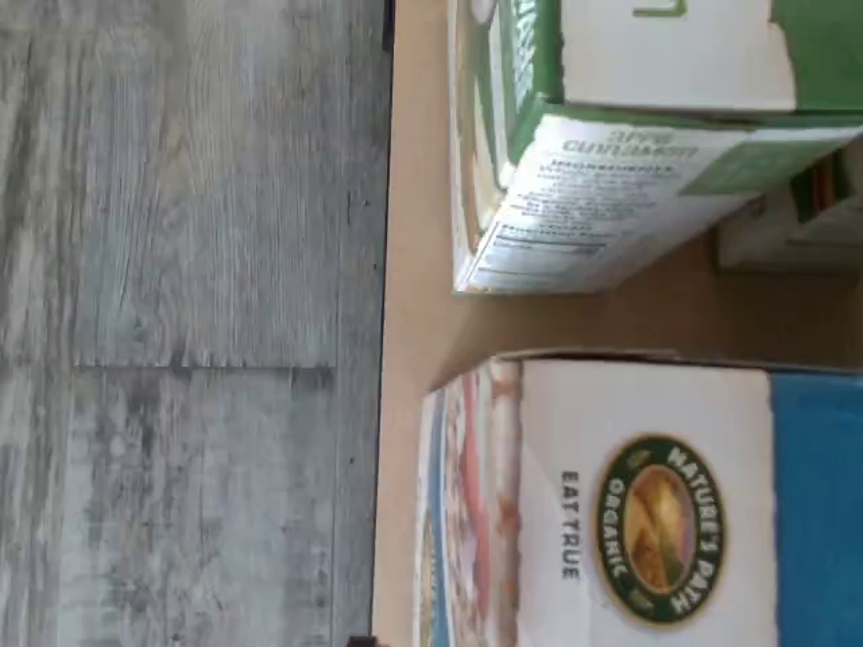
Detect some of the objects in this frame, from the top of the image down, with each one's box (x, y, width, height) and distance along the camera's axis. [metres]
1. green and white box: [449, 0, 414, 292], 0.153 m
2. green and white box: [719, 140, 144, 132], 0.270 m
3. white and blue box: [414, 353, 449, 294], 0.131 m

